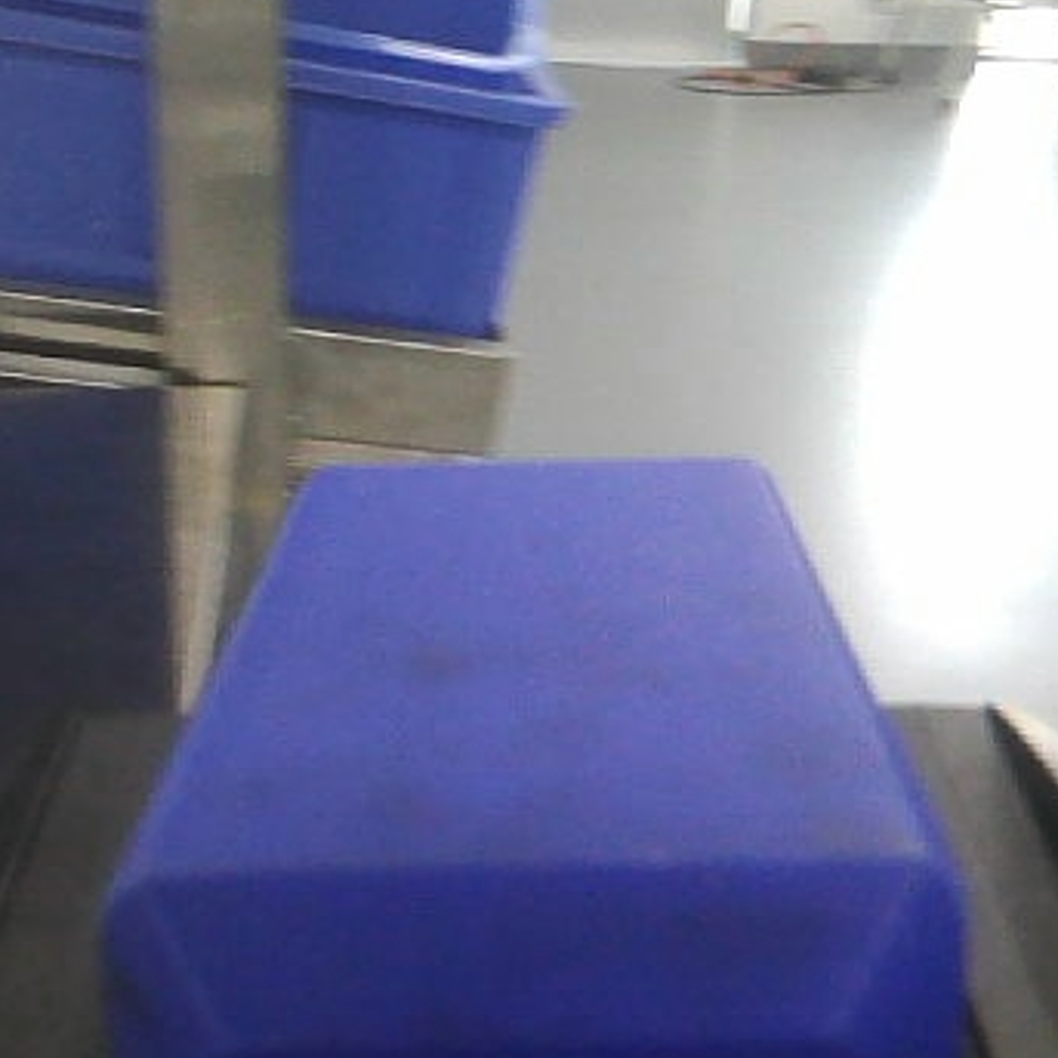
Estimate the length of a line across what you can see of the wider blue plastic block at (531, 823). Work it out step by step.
True size ≈ 4.0 cm
Edges: (140, 823), (933, 823)
Apparent size = 933 - 140 = 793 px
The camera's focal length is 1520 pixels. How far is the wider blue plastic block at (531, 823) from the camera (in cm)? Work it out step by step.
Depth = focal length · true size / apparent size = 1520 · 4.0 / 793 = 7.7 cm
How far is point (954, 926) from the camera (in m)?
0.07
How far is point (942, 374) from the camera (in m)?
2.72
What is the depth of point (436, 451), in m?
0.85
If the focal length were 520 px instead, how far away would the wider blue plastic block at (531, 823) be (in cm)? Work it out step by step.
Depth = focal length · true size / apparent size = 520 · 4.0 / 793 = 2.6 cm
